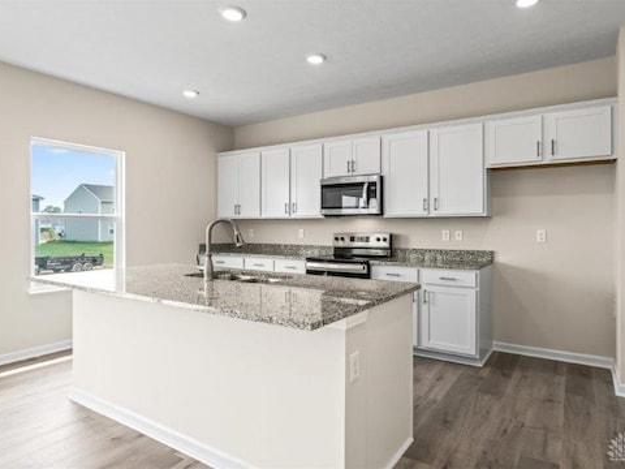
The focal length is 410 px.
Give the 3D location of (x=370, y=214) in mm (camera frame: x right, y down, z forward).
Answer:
(607, -208, 4187)

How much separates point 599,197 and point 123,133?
4773 mm

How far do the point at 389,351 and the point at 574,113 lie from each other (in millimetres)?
2607

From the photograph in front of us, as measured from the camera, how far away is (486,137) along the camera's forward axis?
3569 millimetres

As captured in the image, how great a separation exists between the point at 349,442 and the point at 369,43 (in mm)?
2780

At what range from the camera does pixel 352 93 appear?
433cm

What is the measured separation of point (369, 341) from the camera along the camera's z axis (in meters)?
1.84

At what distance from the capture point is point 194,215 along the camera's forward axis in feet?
17.8

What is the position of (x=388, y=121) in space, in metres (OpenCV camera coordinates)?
(0.86, -1.26, 4.50)

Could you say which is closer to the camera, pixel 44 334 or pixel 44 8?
pixel 44 8

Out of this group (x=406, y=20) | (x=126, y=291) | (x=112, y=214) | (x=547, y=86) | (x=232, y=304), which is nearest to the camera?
(x=232, y=304)

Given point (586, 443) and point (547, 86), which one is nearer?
point (586, 443)

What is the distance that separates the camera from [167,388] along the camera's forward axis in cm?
235

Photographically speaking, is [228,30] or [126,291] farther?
[228,30]

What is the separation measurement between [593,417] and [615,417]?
139mm

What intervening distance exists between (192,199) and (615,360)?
4827 mm

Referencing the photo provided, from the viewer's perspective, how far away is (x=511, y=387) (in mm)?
2967

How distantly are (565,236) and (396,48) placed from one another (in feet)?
7.23

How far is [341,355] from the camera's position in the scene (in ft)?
5.53

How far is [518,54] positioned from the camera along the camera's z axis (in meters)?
3.25

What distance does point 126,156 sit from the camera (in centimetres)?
468

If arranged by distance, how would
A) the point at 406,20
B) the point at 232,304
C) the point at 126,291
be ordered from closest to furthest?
the point at 232,304
the point at 126,291
the point at 406,20

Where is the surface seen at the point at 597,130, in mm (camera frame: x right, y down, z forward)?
(2252, -819, 3058)
